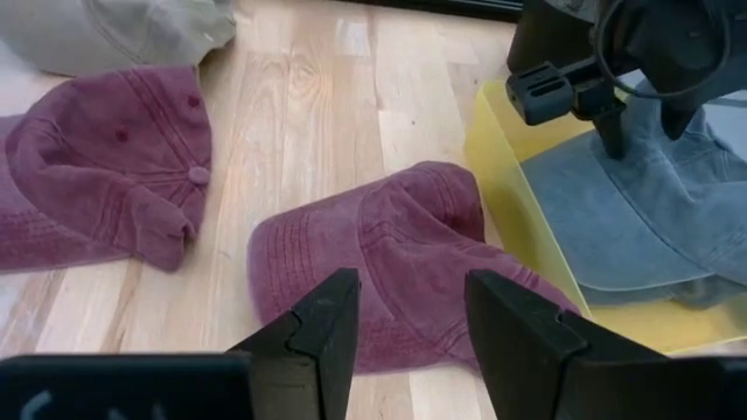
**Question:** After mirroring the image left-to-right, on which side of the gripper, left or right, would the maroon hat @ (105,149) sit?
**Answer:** Right

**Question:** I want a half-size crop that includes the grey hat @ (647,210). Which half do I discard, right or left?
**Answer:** Left

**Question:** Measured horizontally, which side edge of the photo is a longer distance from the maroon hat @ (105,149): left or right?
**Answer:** Right

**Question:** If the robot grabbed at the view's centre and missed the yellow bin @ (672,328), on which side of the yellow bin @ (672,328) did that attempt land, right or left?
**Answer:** Left

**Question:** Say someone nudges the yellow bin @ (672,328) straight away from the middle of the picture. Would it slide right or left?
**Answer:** Right

